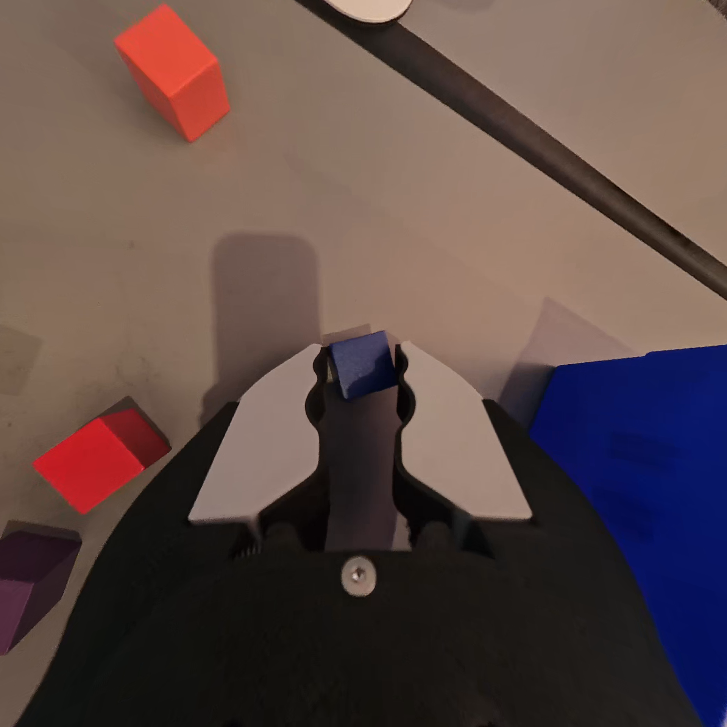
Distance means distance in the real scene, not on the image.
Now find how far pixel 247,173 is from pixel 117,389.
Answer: They're about 11.4 cm apart.
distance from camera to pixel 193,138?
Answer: Depth: 13.7 cm.
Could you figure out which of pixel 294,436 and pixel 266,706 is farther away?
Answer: That would be pixel 294,436.
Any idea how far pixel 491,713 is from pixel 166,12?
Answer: Approximately 21.1 cm.
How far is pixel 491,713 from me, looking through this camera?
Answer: Roughly 3.8 cm from the viewpoint.
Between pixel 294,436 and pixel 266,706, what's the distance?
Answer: I get 5.0 cm.
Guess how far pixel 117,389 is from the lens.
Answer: It's roughly 13.3 cm from the lens.
